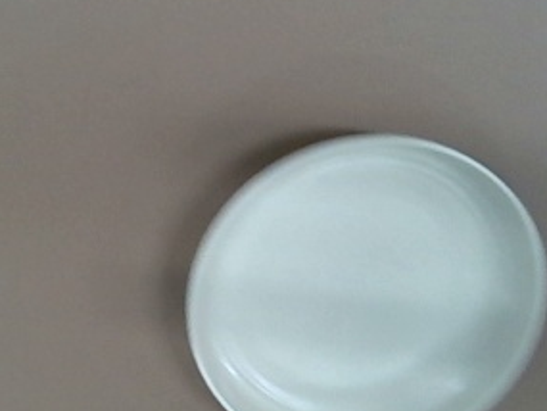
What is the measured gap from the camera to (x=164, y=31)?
0.379m

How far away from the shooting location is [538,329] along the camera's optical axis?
0.449 metres

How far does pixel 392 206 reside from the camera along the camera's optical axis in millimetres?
420

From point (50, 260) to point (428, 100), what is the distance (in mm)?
225

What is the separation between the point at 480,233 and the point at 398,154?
0.229ft

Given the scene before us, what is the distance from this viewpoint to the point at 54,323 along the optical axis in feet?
1.385

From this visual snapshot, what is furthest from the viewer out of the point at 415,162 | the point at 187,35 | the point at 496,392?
the point at 496,392

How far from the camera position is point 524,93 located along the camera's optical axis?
415mm

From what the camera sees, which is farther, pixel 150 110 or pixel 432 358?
pixel 432 358

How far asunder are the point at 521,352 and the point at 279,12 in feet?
0.773

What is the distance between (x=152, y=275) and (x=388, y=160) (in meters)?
0.145

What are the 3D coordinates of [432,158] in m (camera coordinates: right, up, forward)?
(0.083, 0.025, 0.403)

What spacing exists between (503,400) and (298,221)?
0.181 metres

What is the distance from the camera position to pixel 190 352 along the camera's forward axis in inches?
17.29

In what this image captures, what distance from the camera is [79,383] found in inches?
17.20

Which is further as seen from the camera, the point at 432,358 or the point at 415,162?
the point at 432,358

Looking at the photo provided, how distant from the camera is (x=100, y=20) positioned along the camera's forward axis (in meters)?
0.372

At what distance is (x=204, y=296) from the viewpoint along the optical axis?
0.409 meters

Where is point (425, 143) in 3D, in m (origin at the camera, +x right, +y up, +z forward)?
(0.076, 0.032, 0.390)

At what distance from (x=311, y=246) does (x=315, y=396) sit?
0.099m

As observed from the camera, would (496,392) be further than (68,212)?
Yes

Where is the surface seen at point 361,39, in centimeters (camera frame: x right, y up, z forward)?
(4.5, 8.6, 39.3)

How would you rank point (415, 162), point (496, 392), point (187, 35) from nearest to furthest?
point (187, 35), point (415, 162), point (496, 392)
